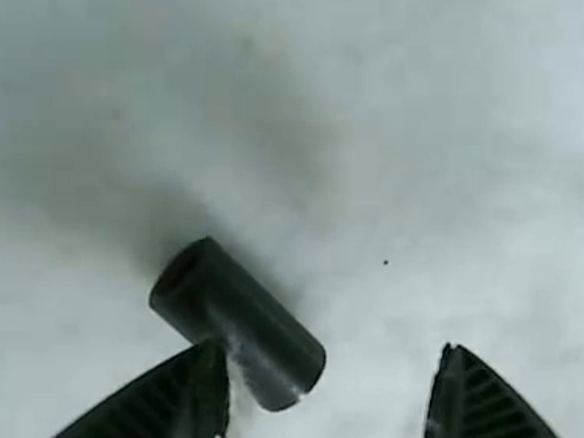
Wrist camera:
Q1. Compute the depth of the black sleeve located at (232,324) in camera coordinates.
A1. 0.128 m.

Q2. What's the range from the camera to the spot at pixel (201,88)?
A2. 0.132 m.

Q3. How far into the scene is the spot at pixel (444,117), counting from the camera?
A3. 0.151 m.

